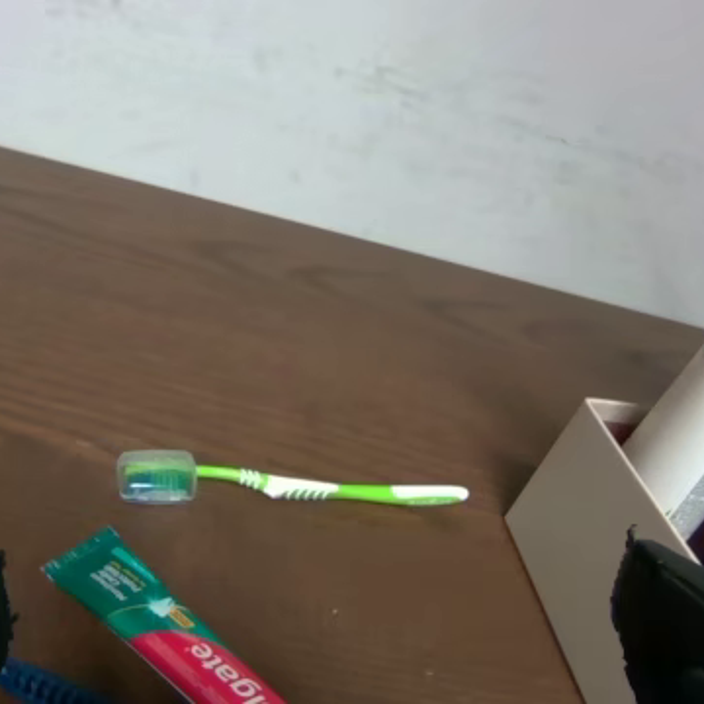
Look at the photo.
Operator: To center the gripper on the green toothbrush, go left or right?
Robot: left
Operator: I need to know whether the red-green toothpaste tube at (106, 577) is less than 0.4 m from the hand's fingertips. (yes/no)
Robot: Yes.
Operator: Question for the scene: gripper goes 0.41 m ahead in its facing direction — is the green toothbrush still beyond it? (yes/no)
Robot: No.
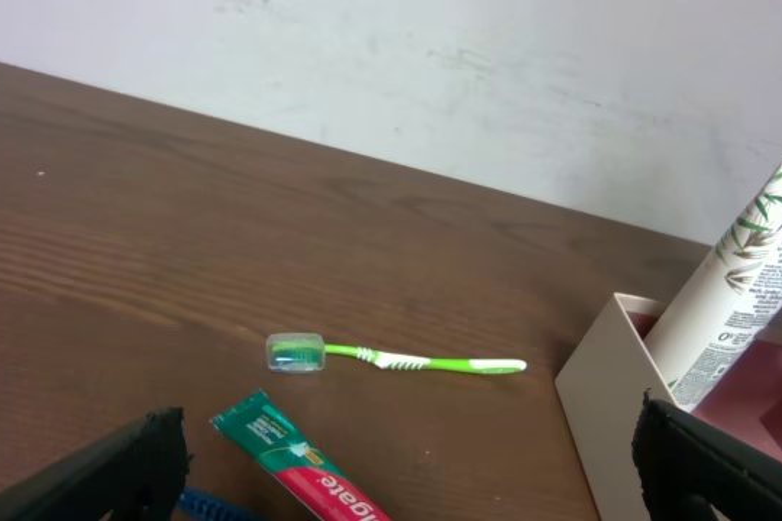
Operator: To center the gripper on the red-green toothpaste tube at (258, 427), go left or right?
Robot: left
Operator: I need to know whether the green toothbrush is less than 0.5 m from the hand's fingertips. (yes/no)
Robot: Yes.
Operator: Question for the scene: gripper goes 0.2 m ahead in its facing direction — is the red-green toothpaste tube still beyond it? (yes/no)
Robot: No.
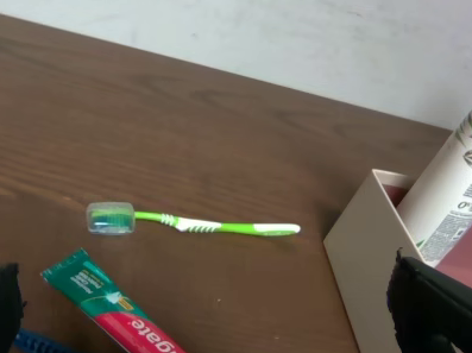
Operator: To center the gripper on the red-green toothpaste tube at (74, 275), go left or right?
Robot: left
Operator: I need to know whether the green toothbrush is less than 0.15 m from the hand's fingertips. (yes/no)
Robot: No.
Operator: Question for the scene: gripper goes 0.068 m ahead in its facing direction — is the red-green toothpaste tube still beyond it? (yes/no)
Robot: Yes.
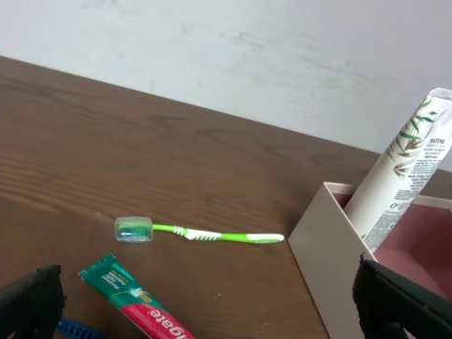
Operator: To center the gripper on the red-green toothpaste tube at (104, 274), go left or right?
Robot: left
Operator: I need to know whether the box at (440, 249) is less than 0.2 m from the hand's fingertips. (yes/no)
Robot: No.
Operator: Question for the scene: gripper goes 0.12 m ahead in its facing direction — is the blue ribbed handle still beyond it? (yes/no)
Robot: No.
